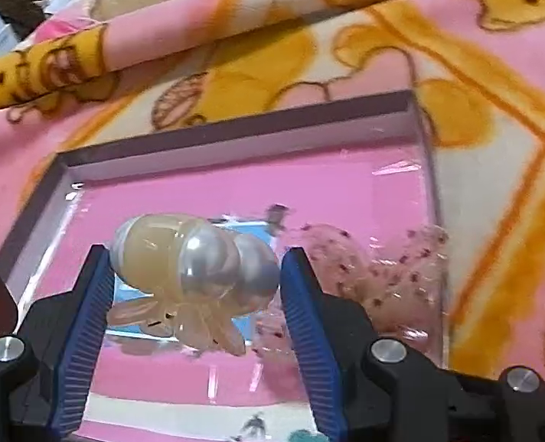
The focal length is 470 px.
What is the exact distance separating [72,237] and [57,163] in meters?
0.072

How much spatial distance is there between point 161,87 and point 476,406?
17.86 inches

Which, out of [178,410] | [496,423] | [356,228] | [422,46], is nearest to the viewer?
[496,423]

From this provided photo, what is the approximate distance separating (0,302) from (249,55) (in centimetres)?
33.8

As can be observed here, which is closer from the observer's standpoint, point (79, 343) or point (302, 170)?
point (79, 343)

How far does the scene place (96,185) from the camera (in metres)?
0.396

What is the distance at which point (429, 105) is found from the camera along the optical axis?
32.5cm

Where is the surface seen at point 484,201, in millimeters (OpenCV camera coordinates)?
(129, -7, 265)

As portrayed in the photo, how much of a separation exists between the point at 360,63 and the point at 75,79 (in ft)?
1.026

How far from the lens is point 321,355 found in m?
0.083

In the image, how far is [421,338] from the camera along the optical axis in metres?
0.200

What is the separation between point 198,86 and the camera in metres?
0.442

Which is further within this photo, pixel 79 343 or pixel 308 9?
pixel 308 9

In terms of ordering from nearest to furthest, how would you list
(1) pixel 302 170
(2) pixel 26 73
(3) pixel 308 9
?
1. (1) pixel 302 170
2. (3) pixel 308 9
3. (2) pixel 26 73

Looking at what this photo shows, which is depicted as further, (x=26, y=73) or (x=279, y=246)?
(x=26, y=73)

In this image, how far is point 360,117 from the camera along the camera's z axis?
310mm

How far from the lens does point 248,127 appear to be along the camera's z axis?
332 mm

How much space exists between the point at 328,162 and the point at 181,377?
0.172 m

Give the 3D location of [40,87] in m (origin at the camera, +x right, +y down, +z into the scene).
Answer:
(-0.264, -0.149, 0.476)

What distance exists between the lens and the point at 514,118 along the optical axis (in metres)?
0.286

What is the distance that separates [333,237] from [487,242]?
0.092 meters

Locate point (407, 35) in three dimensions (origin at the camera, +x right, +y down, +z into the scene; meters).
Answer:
(0.123, -0.156, 0.377)

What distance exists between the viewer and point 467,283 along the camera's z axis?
0.241 meters
